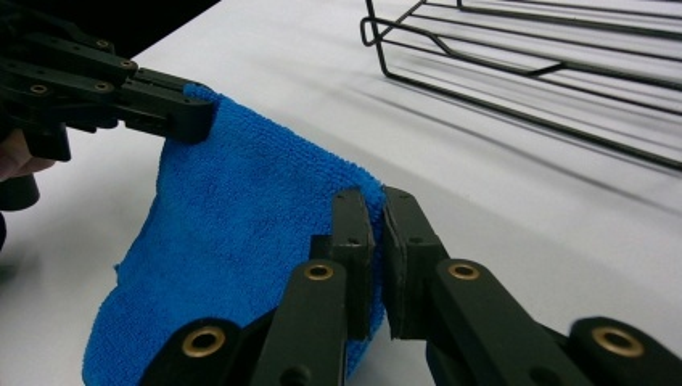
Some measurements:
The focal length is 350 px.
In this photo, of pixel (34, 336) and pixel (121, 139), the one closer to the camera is pixel (34, 336).
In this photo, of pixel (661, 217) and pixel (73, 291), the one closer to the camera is pixel (661, 217).
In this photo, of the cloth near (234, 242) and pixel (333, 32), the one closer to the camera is the cloth near (234, 242).
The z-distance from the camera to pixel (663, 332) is 134 millimeters.
